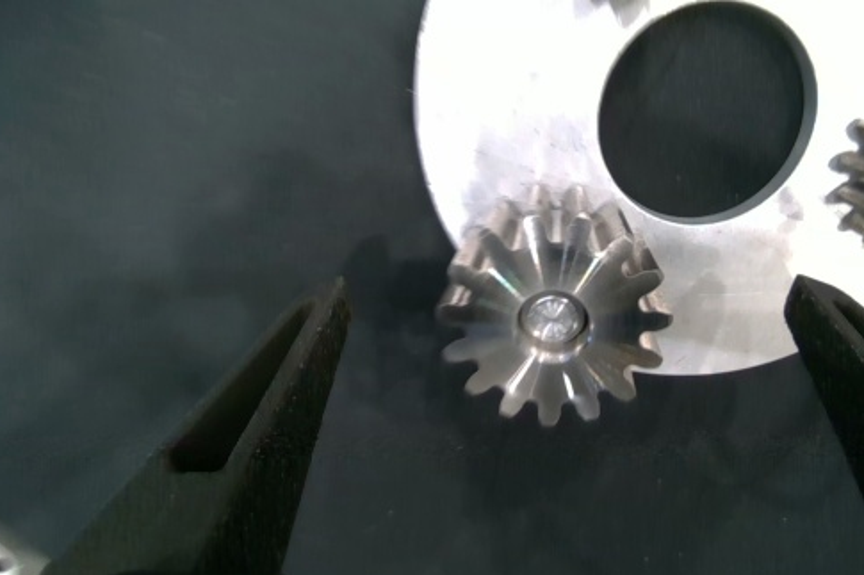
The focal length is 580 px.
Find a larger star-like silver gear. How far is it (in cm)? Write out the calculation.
Position in the image: (554, 328)
Edge pixels: (476, 361), (646, 248)
Apparent size = sqrt((646 - 476)^2 + (361 - 248)^2) = 204 px
Real size ≈ 4.2 cm
Distance from the camera = focal length * real size / apparent size = 580 * 4.2 / 204 = 11.9 cm
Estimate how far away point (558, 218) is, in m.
0.117
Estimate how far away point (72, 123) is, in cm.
15.7
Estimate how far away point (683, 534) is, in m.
0.195
